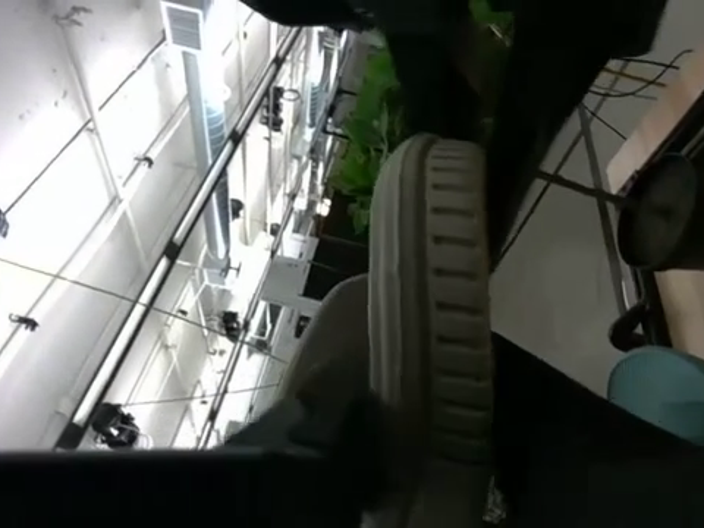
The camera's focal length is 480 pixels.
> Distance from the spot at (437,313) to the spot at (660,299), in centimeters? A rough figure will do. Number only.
61
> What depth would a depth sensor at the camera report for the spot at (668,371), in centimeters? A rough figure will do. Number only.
29
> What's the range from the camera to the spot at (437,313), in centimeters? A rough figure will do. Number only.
8
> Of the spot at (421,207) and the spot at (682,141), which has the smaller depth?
spot at (421,207)
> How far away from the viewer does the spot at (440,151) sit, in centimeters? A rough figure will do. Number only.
9
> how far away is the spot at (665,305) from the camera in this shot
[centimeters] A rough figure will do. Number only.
56
